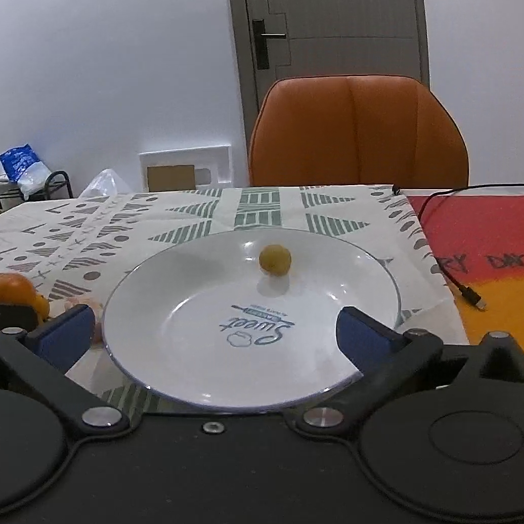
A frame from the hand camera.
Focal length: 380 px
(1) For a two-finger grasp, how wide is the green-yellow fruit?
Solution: 2.7 cm.
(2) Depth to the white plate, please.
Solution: 27.9 cm.
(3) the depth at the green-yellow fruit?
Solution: 30.5 cm.
